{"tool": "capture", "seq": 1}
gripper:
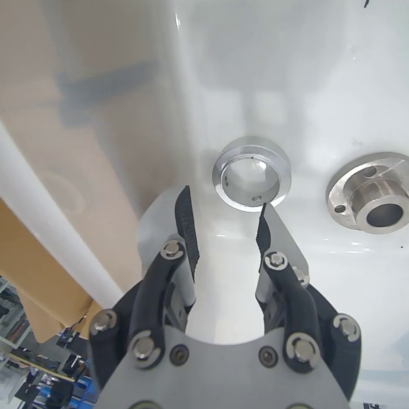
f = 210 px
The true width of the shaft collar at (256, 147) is 1.9 inches.
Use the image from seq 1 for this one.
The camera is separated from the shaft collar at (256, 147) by 4.9 inches.
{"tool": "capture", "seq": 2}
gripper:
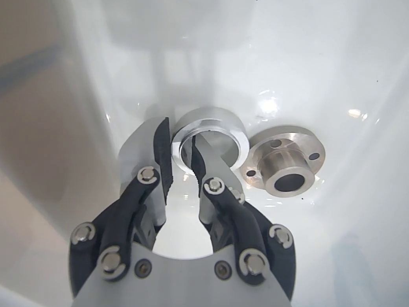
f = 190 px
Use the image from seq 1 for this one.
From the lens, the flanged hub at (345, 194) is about 5.1 inches away.
